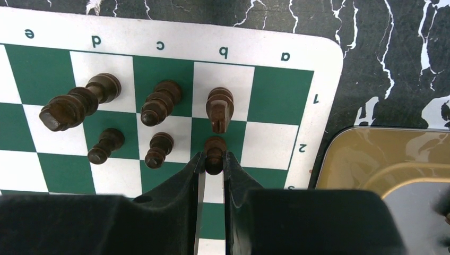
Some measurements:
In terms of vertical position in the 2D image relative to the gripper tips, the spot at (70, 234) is further down.
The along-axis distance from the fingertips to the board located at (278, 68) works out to 0.038 m.
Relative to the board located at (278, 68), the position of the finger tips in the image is lower.
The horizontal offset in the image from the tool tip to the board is 0.041 m right.
